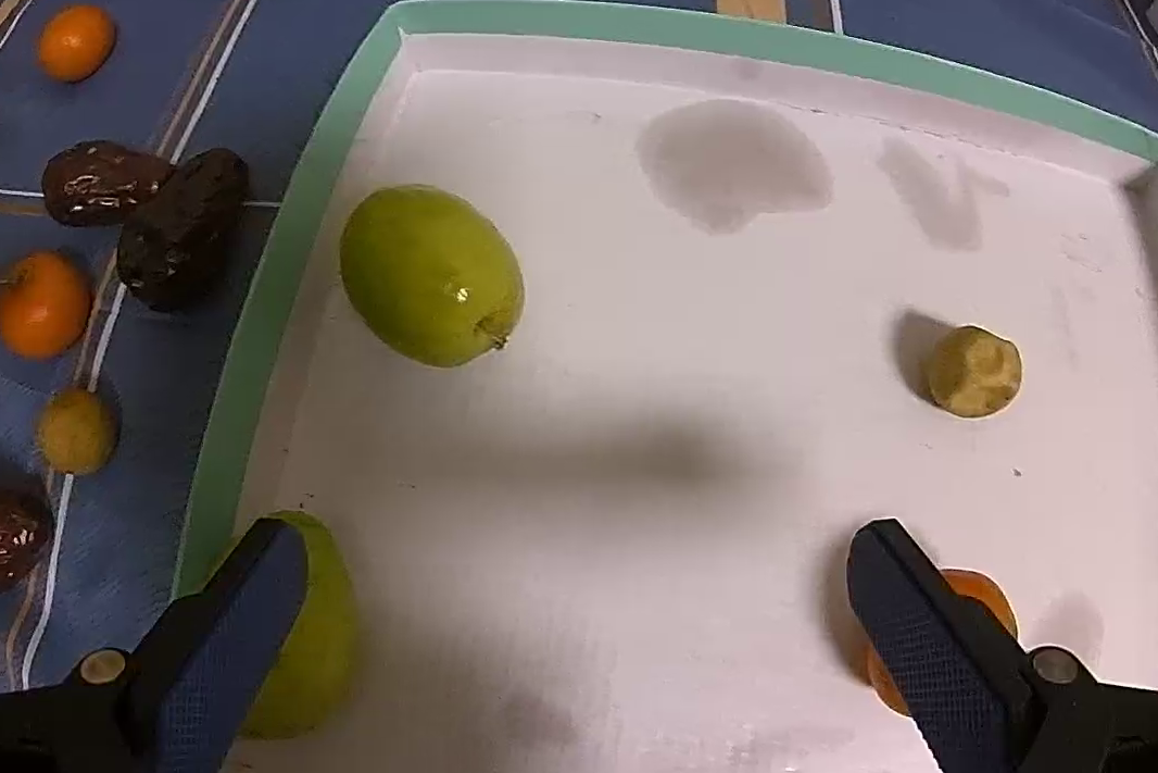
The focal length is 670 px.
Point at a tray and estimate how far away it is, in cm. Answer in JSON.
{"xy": [615, 706], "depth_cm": 13.7}
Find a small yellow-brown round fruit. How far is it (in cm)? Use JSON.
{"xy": [970, 368], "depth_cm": 14.3}
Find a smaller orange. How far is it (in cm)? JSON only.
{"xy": [77, 39], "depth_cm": 21.5}
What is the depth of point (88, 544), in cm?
15.4
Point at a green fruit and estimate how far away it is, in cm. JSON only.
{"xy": [433, 279], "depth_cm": 14.2}
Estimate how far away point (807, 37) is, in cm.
17.8
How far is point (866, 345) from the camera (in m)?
0.168
